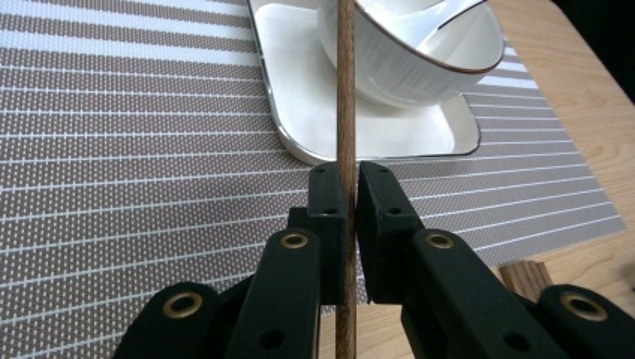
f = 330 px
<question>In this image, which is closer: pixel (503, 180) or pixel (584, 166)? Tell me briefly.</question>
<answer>It looks like pixel (503, 180) is nearer.</answer>
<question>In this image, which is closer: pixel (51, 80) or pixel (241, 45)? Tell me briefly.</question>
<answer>It looks like pixel (51, 80) is nearer.</answer>
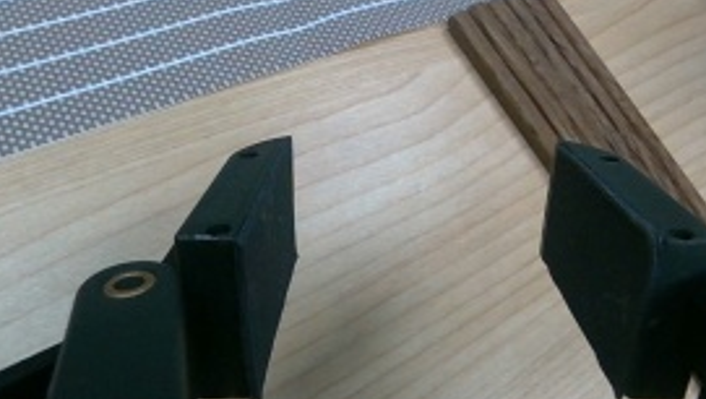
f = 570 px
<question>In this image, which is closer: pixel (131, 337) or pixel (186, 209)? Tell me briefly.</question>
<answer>It looks like pixel (131, 337) is nearer.</answer>
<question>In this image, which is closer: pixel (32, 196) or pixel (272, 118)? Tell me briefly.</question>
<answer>It looks like pixel (32, 196) is nearer.</answer>
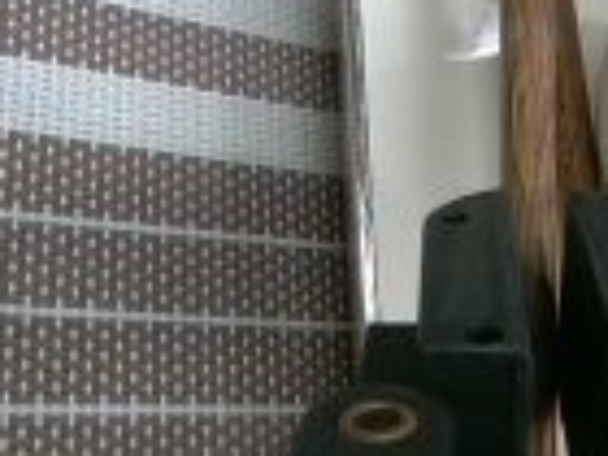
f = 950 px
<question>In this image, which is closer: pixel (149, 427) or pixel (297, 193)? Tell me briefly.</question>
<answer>It looks like pixel (149, 427) is nearer.</answer>
